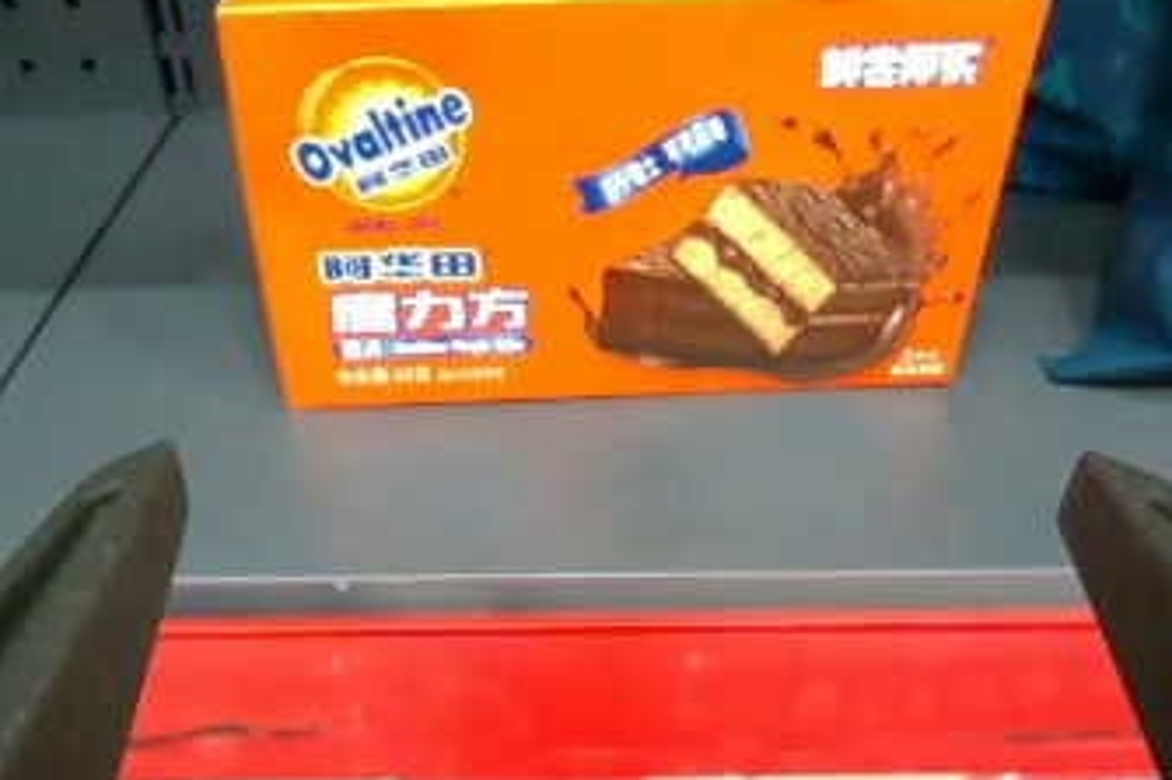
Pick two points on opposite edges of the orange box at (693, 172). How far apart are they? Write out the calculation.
Physical span ≈ 17.7 cm
Opposite edges: (247, 184), (1002, 165)
Span in pixels = sqrt((1002 - 247)^2 + (184 - 165)^2) = 755 px
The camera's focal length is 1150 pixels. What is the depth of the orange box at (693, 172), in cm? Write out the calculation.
Depth = focal length * physical span / span in pixels = 1150 * 17.7 / 755 = 27.0 cm
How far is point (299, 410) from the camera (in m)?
0.306
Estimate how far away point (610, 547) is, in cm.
25.7
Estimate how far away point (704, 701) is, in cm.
25.3
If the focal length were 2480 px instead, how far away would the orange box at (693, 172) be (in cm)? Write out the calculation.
Depth = focal length * physical span / span in pixels = 2480 * 17.7 / 755 = 58.1 cm
